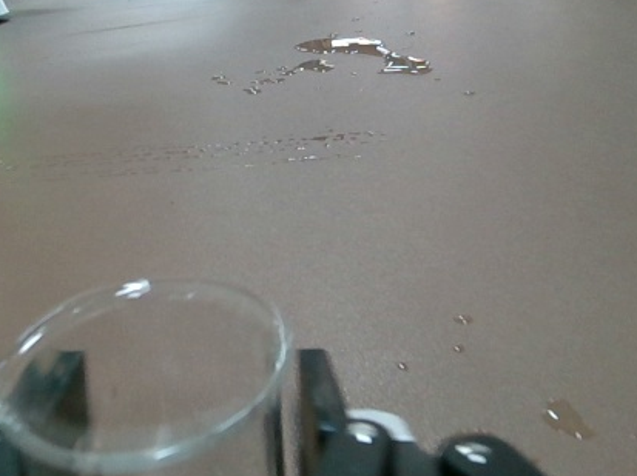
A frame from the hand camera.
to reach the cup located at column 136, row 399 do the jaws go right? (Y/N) N
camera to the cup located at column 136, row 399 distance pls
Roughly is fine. 176 mm
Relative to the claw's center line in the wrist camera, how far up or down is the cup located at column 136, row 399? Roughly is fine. down 14 mm
